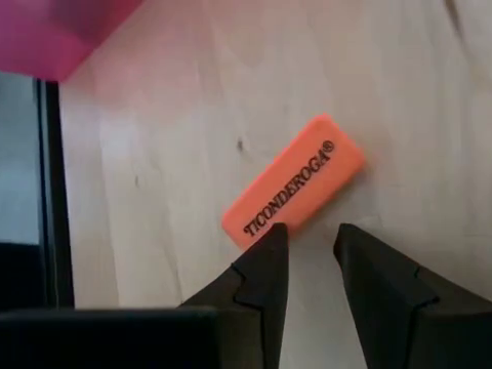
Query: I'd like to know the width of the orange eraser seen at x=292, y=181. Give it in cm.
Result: ~1.9 centimeters
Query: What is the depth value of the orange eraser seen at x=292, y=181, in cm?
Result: ~9.4 centimeters
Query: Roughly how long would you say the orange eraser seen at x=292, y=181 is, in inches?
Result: ~1.8 inches
